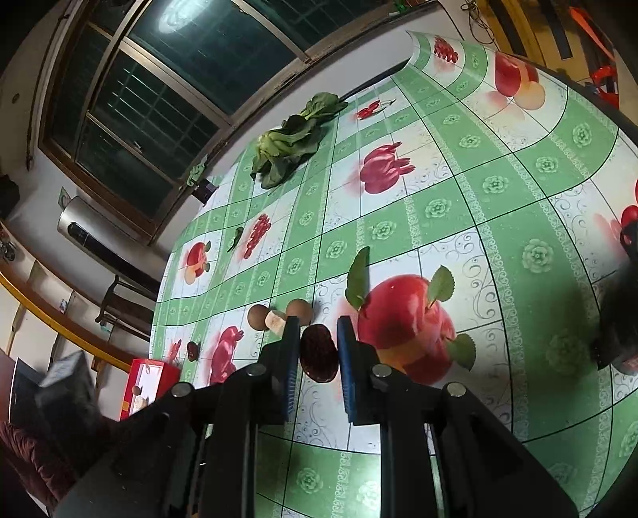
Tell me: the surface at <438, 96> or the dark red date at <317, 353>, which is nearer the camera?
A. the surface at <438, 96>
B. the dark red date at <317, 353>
B
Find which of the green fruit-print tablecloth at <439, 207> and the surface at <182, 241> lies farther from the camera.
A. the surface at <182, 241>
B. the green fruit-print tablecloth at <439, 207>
A
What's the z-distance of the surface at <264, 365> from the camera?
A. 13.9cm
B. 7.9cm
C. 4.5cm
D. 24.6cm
B
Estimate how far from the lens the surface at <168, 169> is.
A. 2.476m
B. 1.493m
B
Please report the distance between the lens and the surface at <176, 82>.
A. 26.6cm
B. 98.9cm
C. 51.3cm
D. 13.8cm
B
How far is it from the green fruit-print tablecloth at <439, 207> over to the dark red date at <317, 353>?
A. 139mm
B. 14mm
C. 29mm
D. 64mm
A
